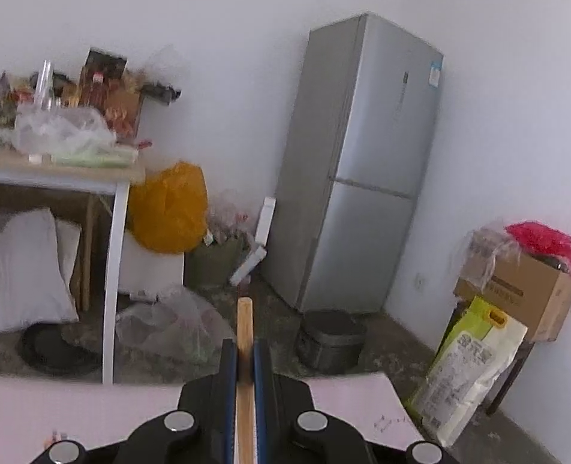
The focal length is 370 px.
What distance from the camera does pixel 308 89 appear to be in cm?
206.4

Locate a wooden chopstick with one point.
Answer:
[246,454]

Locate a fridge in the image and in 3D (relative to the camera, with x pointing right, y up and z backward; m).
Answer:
(363,166), at (0.401, 0.336, -1.837)

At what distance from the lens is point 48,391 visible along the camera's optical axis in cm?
39.3

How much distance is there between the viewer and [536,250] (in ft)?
3.89

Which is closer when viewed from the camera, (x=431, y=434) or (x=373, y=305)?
(x=431, y=434)

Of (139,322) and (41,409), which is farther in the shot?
(139,322)

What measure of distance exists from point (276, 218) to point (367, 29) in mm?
1225

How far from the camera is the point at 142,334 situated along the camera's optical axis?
1214 mm

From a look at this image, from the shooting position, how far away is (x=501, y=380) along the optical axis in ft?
4.61

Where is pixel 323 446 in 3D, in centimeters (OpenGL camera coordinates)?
(0.9, -4.5, -6.9)

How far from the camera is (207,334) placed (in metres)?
1.33

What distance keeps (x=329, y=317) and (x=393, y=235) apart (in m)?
0.73

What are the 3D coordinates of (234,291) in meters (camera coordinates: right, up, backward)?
(-0.290, -0.335, -2.067)

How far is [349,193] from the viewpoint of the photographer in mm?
1846

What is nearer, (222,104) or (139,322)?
(139,322)

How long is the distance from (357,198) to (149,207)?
3.350 ft

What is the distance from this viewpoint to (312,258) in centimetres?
189.0

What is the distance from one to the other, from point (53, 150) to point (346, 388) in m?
0.85
